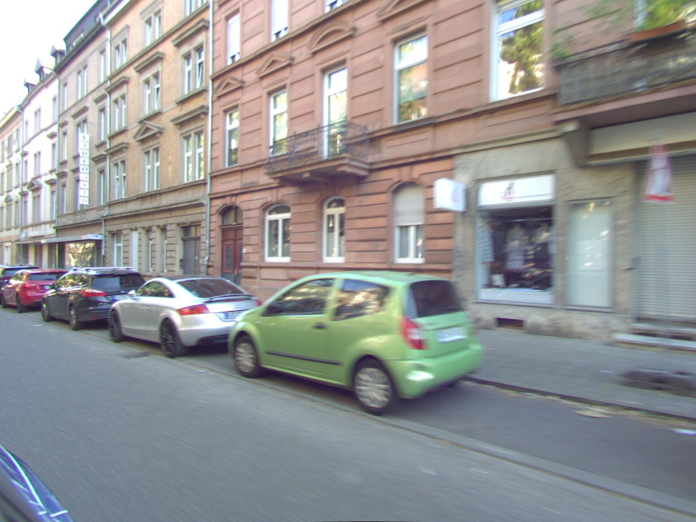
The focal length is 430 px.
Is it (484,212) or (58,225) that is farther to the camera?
(58,225)

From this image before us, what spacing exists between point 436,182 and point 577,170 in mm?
3105

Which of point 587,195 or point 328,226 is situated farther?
point 328,226

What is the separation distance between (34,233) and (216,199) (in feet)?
88.8

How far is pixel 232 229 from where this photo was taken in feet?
54.9

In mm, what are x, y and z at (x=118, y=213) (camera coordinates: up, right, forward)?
(2437, -12203, 23692)

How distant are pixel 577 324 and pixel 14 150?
5069 centimetres

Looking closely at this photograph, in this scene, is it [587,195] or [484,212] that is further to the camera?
[484,212]

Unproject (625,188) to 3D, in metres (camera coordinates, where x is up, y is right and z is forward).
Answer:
(1.25, 4.87, 7.40)

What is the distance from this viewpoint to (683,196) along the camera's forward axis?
7084mm

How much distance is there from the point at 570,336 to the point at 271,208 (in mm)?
10284

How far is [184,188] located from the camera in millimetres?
18516

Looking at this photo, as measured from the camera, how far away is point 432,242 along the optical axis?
10.2 m

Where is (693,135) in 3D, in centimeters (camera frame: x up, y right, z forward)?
(192, 546, 660)

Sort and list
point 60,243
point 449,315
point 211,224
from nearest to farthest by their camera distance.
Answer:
point 449,315
point 211,224
point 60,243

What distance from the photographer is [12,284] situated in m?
15.9

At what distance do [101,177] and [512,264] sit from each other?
82.8ft

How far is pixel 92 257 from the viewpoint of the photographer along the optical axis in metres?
28.3

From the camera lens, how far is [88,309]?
10.6 meters

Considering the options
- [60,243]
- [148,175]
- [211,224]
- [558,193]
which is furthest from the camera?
[60,243]

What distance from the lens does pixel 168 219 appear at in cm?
1954

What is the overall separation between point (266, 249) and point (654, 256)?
11349mm

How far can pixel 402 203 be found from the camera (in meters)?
11.2
